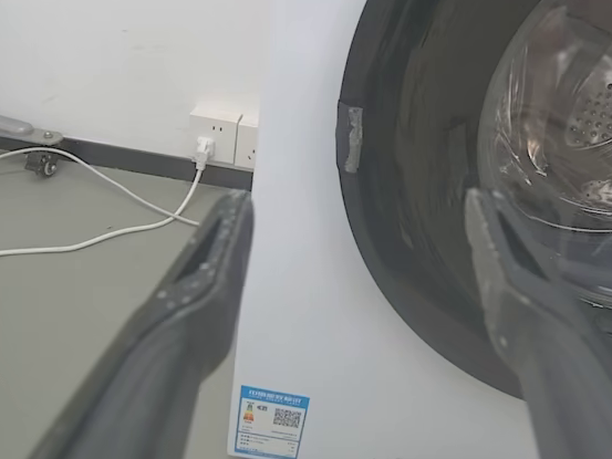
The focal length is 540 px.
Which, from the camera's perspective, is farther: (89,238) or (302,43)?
(89,238)

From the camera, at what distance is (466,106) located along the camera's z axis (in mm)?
354

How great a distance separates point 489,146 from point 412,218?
0.083 m

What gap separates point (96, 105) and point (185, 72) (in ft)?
0.687

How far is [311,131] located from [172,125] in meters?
0.800

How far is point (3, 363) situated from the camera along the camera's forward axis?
2.519 feet

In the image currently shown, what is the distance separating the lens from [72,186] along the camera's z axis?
3.720ft

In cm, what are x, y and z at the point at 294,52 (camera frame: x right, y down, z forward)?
(-0.8, -12.1, 36.3)

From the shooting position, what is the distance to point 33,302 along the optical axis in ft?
2.839

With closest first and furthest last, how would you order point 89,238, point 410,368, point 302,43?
point 302,43
point 410,368
point 89,238

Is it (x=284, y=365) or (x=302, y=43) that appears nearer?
(x=302, y=43)

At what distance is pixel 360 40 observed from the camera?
1.068ft

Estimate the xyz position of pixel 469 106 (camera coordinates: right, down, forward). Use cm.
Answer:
(11.2, -8.4, 35.5)

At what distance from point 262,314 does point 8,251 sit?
630 millimetres

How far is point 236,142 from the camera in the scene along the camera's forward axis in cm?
111.3

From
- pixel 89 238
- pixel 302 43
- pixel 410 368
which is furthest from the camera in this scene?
pixel 89 238

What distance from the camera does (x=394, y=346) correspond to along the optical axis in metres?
0.509

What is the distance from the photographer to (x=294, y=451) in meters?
0.624

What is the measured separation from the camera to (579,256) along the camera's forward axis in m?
0.445

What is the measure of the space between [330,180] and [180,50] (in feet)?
2.398

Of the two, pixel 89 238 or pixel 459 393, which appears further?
pixel 89 238

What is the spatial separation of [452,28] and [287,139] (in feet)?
0.475

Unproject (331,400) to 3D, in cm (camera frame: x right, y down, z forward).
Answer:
(2.7, 17.1, 56.3)
